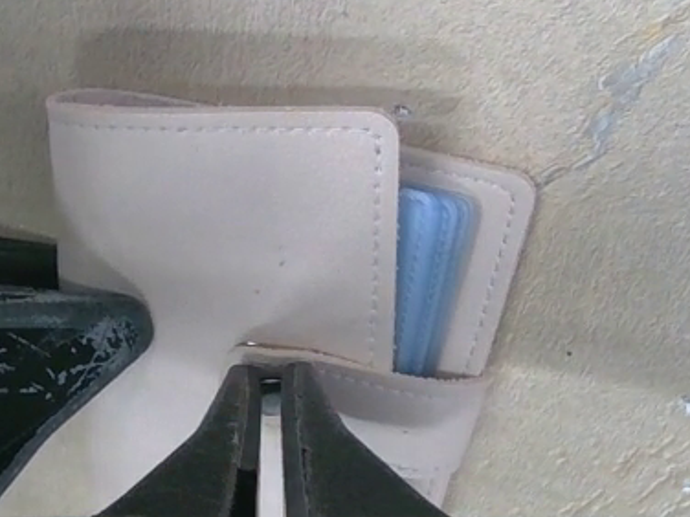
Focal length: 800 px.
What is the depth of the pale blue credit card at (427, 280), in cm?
15.2
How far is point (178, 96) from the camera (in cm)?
15.0
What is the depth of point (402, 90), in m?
0.139
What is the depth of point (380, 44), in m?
0.136
